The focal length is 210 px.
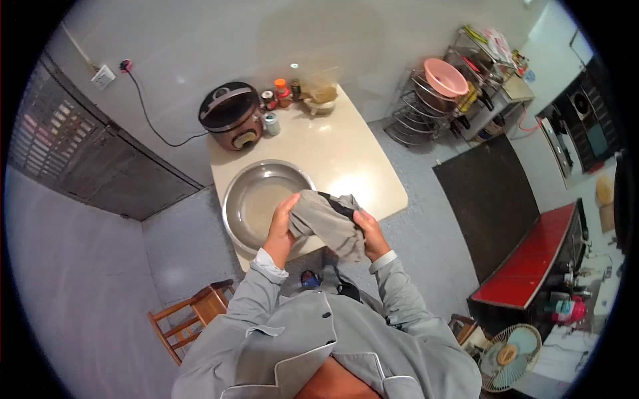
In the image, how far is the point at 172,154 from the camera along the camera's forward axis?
1.094 metres

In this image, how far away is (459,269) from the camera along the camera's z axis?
136.4 centimetres

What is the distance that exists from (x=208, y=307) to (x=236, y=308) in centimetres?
93.2

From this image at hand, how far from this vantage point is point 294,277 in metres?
1.369

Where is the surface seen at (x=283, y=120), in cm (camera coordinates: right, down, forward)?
(-17.3, -40.3, 95.6)

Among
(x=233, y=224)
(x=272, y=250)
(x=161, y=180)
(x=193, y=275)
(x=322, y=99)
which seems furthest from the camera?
(x=193, y=275)

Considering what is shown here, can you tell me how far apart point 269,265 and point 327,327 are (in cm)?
18.9

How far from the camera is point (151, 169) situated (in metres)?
1.012

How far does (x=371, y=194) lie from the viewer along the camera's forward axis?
37.32 inches

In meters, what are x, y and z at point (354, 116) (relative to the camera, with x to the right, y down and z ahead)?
(0.183, -0.420, 0.943)

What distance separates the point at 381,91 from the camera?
1.319 metres

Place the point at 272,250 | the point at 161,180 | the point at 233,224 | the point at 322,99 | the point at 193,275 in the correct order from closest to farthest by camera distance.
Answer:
the point at 272,250 → the point at 233,224 → the point at 322,99 → the point at 161,180 → the point at 193,275

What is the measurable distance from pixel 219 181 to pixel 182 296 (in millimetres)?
1185

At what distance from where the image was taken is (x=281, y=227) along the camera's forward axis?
0.446m

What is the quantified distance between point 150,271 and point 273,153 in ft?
5.083

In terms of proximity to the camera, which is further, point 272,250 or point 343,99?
point 343,99

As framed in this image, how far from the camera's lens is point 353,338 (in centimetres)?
25.2

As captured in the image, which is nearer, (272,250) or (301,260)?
(272,250)

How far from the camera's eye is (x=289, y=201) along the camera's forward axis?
46.6 centimetres

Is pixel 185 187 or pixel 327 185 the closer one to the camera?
pixel 327 185

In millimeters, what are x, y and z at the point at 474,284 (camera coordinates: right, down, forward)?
(1419, 755, 1329)

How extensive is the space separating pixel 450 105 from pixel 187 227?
2.257 meters

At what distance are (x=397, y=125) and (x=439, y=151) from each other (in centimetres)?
44.9
